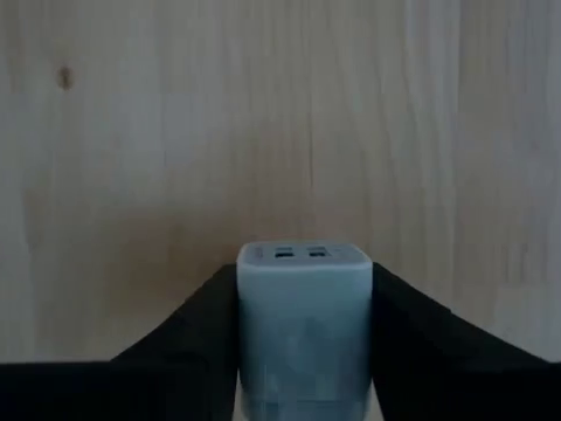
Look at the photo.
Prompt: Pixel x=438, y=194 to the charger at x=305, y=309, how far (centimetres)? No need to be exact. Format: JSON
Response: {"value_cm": 6}

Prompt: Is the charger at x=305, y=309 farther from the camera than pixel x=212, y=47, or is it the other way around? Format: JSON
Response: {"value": "pixel x=212, y=47"}

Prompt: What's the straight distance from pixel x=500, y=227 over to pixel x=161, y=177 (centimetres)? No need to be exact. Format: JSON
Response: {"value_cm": 10}

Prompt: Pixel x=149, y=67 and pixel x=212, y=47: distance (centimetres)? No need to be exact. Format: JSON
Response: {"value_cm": 2}

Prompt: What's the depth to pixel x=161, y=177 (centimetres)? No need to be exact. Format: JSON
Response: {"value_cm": 11}

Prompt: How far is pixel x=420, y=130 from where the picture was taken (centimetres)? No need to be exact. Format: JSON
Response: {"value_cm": 11}

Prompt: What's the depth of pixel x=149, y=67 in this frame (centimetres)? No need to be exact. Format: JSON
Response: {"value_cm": 10}

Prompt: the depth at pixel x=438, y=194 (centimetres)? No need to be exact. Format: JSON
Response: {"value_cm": 11}

